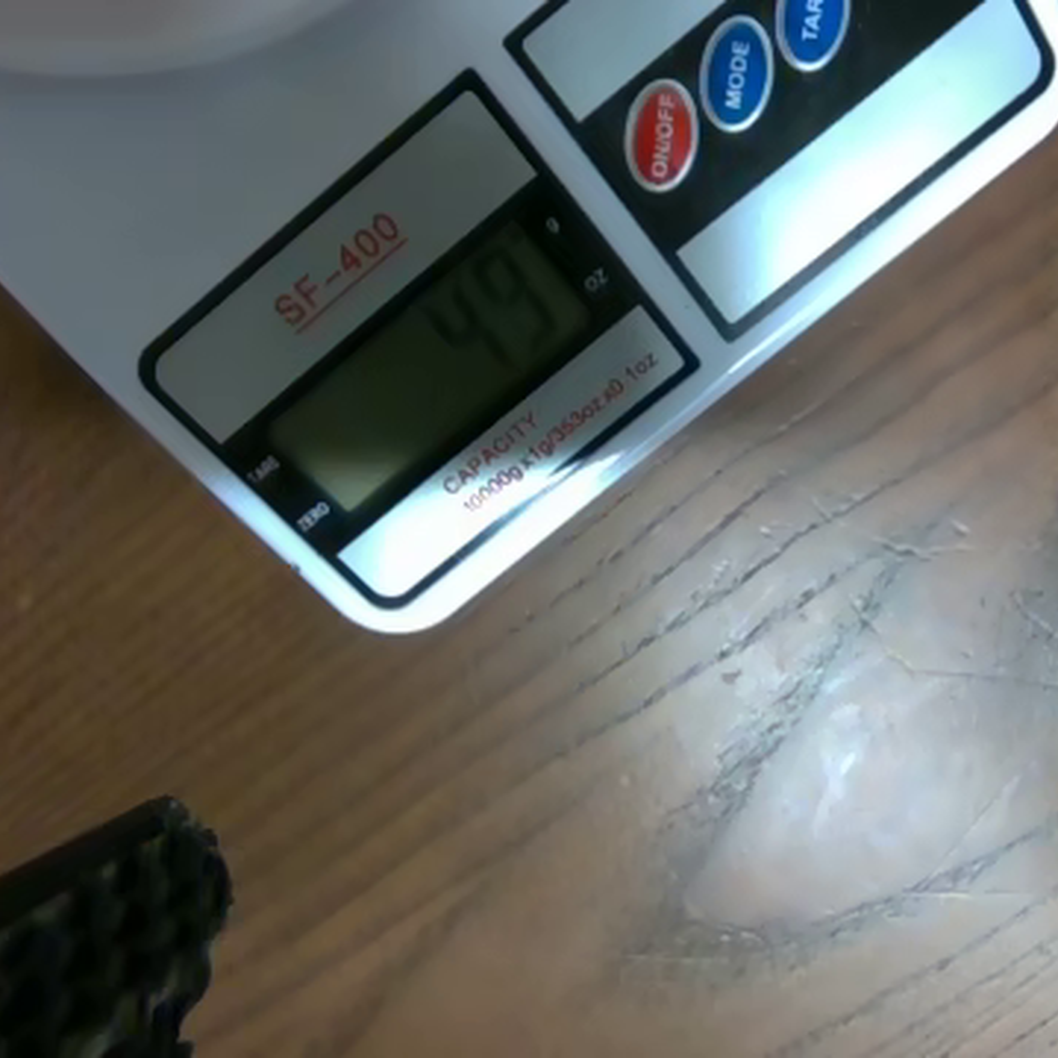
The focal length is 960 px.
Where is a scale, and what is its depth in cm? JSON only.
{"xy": [409, 248], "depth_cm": 14.3}
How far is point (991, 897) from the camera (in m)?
0.205
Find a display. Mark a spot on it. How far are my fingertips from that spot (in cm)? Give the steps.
Where the fingertips would meet: pixel (664, 867), depth ≈ 9.5 cm
Display: pixel (480, 336), depth ≈ 14.9 cm
Forward = object depth - fingertip depth = 14.9 - 9.5 = 5.4 cm
Right of the fingertips ≈ -2.9 cm
Down from the fingertips ≈ -6.4 cm
Distance = sqrt(forward^2 + right^2 + down^2) = sqrt(5.4^2 + (-2.9)^2 + (-6.4)^2) = 8.9 cm
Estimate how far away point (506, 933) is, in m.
0.196
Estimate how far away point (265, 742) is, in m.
0.181
